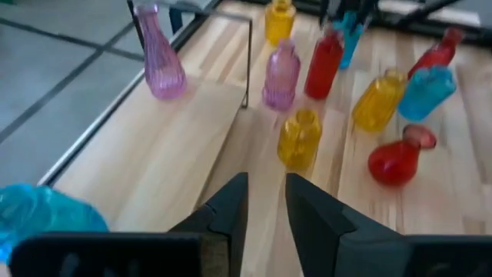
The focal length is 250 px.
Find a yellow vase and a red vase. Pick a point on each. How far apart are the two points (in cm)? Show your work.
Yellow vase: pixel (373, 111), depth ≈ 43.5 cm
Red vase: pixel (393, 158), depth ≈ 36.0 cm
Difference in the image plane ≈ 7.7 cm
Depth difference = 43.5 - 36.0 = 7.5 cm
Straight-line distance = √(difference in the image plane² + depth difference²) = √(7.7² + 7.5²) = 10.7 cm
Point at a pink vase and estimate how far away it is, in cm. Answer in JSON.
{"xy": [284, 62], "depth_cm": 42.3}
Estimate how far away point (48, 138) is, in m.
1.463
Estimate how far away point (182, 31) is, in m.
0.622
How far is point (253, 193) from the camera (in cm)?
38.7
